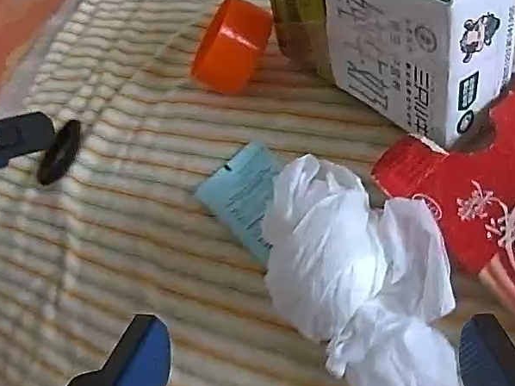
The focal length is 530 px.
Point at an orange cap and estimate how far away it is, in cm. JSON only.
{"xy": [229, 43], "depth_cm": 22.2}
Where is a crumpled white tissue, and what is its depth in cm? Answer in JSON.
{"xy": [356, 276], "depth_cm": 14.4}
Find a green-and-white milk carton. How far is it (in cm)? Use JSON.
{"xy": [395, 17], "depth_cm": 16.5}
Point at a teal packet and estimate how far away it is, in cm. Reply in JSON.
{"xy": [240, 189], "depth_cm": 21.6}
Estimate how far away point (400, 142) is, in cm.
18.3
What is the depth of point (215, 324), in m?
0.192
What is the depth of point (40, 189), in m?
0.263
